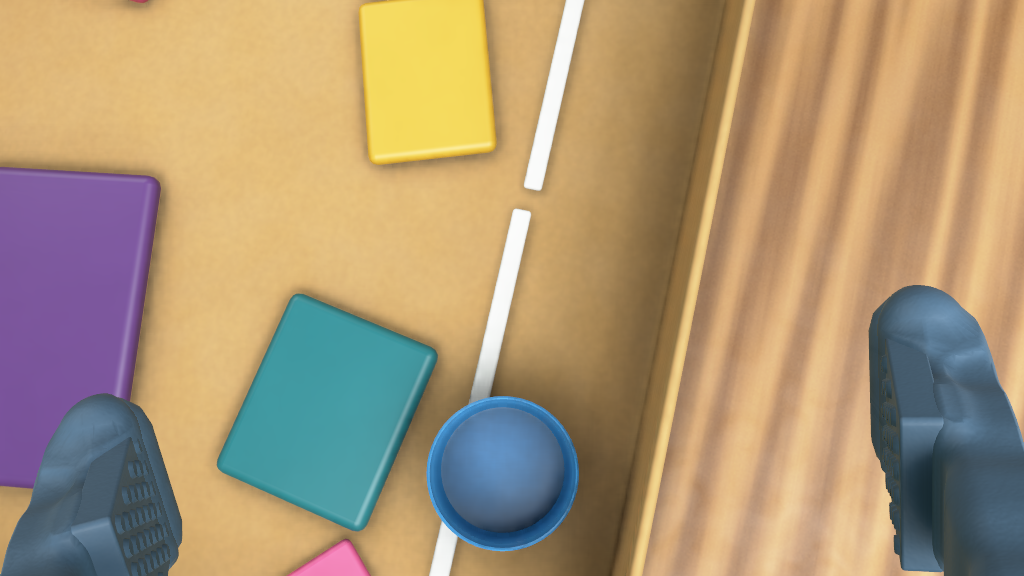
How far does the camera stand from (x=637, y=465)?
57.5cm

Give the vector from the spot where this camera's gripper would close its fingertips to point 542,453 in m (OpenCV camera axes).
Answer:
(0.020, 0.085, 0.459)

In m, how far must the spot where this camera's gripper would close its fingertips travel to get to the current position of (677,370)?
0.303

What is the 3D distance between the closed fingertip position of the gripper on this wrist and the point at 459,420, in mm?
437

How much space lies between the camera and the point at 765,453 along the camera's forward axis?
0.632 m

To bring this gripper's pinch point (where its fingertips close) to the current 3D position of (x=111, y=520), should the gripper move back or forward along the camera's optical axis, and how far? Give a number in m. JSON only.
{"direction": "back", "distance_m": 0.037}

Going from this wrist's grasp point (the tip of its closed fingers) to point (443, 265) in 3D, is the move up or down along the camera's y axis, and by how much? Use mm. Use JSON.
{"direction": "up", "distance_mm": 39}

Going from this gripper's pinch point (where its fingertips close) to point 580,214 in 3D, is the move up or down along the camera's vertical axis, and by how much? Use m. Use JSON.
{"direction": "up", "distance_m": 0.074}

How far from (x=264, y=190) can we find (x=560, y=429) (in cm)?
27.3

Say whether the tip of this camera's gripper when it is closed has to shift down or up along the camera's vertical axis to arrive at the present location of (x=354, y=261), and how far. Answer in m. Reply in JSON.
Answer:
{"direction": "up", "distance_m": 0.042}

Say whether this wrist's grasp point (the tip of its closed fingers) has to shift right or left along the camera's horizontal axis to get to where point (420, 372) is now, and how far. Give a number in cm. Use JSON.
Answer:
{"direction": "left", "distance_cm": 6.0}

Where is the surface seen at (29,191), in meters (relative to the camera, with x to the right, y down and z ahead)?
(-0.336, -0.067, 0.676)

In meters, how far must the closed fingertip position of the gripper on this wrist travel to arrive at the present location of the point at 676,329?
0.319

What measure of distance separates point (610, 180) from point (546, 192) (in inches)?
1.76

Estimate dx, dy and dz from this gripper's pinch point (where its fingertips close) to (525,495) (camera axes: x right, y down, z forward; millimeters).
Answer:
(9, 111, 454)

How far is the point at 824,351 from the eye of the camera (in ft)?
2.103

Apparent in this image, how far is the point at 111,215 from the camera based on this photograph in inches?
26.31

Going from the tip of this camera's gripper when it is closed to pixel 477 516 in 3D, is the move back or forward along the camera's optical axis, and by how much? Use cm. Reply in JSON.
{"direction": "forward", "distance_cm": 45.2}

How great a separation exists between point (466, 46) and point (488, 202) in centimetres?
11.1

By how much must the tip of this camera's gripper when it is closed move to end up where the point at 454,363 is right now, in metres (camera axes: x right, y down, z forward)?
(-0.038, 0.027, 0.476)
